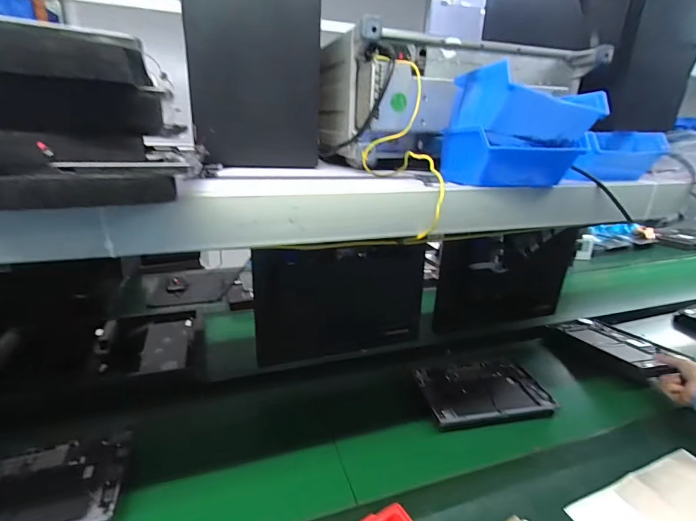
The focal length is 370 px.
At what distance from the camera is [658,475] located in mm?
579

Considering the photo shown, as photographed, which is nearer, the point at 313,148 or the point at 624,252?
the point at 313,148

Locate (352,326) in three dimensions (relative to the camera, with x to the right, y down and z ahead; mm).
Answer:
(9, 137, 777)

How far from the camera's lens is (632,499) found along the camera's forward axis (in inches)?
21.65

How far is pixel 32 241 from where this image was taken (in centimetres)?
29.1

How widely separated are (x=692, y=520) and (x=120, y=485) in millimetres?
812

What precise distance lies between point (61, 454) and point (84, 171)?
1.743 feet

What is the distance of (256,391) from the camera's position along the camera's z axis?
2.553 feet

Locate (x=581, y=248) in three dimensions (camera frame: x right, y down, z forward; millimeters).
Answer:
(897, -46, 1431)

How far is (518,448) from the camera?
2.054 feet

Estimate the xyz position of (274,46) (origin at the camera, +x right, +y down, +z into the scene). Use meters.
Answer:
(-0.093, -0.271, 0.472)

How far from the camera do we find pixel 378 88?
1.588 ft

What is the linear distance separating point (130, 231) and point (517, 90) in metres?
0.373

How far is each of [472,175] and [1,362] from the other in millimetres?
1020

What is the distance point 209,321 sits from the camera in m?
1.018

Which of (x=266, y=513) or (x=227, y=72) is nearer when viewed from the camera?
(x=227, y=72)

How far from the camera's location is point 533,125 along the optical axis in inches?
15.06

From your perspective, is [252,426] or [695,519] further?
[252,426]

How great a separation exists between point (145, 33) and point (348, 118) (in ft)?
2.074

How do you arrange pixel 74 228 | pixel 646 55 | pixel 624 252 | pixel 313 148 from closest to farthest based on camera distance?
pixel 74 228 < pixel 313 148 < pixel 646 55 < pixel 624 252

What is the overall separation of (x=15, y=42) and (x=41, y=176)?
0.261 feet

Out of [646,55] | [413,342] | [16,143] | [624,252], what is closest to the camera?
[16,143]

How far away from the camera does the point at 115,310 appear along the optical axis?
1.062 meters
